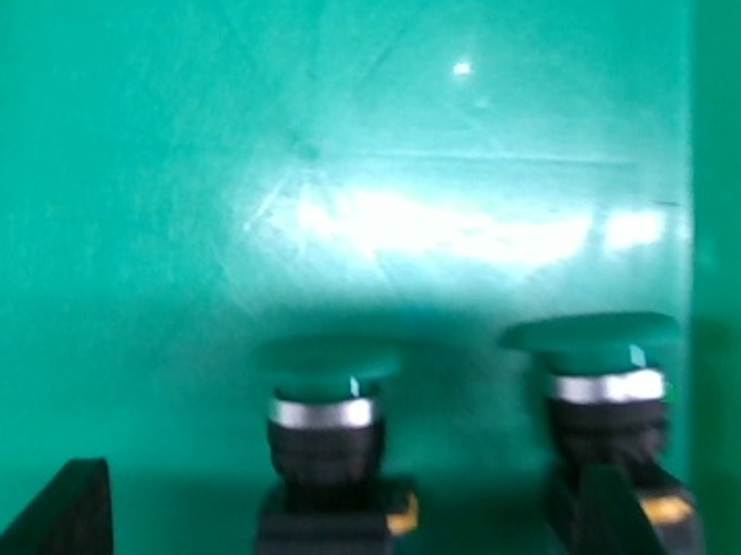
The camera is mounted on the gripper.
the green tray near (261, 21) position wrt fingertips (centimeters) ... 3.0 to the left / 10.1 up / 7.9 forward
